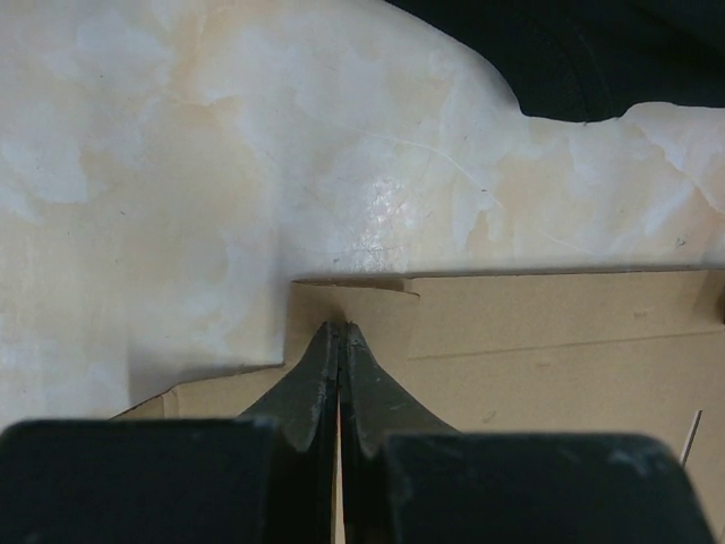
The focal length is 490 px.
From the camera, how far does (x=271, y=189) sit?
0.138 meters

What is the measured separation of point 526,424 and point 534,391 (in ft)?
0.049

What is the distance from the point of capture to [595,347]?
19.5cm

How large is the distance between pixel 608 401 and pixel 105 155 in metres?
0.207

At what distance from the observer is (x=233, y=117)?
128 millimetres

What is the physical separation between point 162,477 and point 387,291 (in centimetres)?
12.9

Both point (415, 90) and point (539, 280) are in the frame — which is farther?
point (539, 280)

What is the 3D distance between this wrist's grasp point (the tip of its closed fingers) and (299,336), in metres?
0.014

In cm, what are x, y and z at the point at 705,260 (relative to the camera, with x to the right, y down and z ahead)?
(13.9, -0.5, 20.3)

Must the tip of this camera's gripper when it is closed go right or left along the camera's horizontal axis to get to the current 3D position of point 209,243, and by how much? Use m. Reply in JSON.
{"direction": "left", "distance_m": 0.036}

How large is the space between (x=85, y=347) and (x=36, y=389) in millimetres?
18

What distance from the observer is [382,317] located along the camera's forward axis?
160 millimetres

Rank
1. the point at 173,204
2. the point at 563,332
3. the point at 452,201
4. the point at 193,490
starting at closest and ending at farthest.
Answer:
the point at 193,490 → the point at 173,204 → the point at 452,201 → the point at 563,332

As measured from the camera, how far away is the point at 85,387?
13.7 cm

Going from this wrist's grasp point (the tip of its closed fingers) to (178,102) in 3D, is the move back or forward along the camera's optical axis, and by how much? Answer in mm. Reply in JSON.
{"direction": "back", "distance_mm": 26}

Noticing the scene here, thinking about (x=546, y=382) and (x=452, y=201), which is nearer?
(x=452, y=201)

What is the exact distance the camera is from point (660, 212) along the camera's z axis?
188 millimetres

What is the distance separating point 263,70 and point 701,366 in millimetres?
220

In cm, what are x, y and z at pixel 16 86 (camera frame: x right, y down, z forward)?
(-8.2, -4.4, 11.0)

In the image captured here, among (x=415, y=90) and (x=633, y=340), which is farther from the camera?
(x=633, y=340)

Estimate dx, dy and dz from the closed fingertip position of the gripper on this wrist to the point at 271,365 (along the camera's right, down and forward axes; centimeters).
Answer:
(-2.2, 1.0, 0.5)

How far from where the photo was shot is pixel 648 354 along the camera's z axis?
20.6cm

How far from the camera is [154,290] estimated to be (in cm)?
13.5

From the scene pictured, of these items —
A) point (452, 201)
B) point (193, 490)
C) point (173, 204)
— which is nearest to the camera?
point (193, 490)

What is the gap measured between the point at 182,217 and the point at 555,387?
6.01 inches

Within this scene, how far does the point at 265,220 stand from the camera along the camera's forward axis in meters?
0.140

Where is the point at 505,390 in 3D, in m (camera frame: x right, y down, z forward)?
(0.054, 0.045, 0.188)
